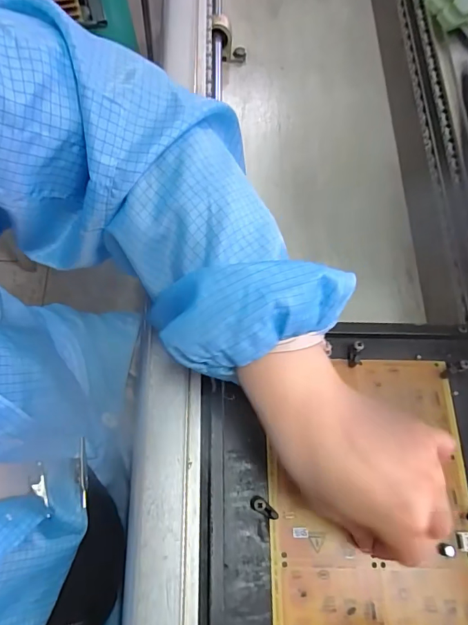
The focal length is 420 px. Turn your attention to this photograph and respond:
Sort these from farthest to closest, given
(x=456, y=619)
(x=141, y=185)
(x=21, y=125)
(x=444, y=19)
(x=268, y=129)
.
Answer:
(x=268, y=129) > (x=444, y=19) > (x=456, y=619) > (x=141, y=185) > (x=21, y=125)

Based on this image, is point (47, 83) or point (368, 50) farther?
point (368, 50)

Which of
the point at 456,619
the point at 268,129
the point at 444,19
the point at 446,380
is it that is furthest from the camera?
the point at 268,129

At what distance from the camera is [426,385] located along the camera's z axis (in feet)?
1.098

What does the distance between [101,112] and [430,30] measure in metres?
0.431

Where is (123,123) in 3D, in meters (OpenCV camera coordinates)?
(-0.061, -0.101, 0.234)

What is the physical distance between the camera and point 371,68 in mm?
597

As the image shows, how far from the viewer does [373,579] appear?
0.275 metres

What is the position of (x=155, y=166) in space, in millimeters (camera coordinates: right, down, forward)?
(-45, -80, 241)

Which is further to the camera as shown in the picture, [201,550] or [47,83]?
[201,550]

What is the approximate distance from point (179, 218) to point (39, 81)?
93 millimetres

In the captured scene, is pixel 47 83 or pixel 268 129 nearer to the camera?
pixel 47 83

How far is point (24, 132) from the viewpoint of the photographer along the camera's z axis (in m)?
0.210

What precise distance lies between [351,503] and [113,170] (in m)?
0.218

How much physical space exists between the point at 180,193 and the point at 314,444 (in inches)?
6.06

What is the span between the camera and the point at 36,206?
24.5 centimetres

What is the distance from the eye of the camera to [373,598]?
271 millimetres

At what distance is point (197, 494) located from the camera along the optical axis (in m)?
0.287

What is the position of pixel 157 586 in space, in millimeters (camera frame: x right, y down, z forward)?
(-51, 179, 257)

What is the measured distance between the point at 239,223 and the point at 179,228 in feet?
0.113

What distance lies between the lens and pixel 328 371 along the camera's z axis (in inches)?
9.36

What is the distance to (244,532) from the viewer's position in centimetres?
28.1
